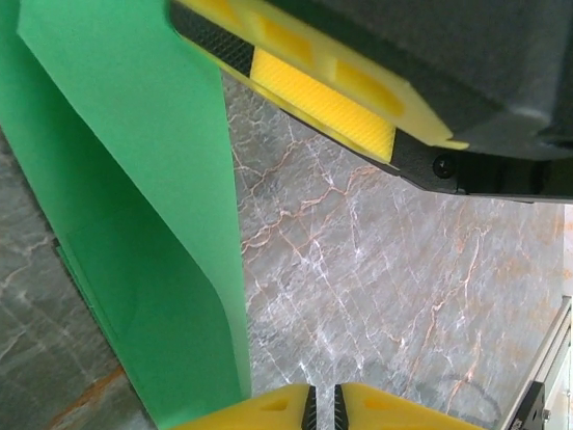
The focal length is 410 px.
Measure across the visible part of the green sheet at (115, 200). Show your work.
Actual size ≈ 4.6 cm
Edge pixels: (54, 230), (228, 146)
Size in the image = √((228 - 54)² + (230 - 146)²) = 193 px
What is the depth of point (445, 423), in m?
0.070
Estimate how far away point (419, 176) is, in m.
0.099
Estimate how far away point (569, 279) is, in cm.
57.9
